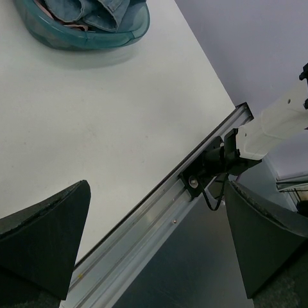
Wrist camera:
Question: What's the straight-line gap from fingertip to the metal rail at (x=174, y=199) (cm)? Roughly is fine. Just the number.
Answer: 40

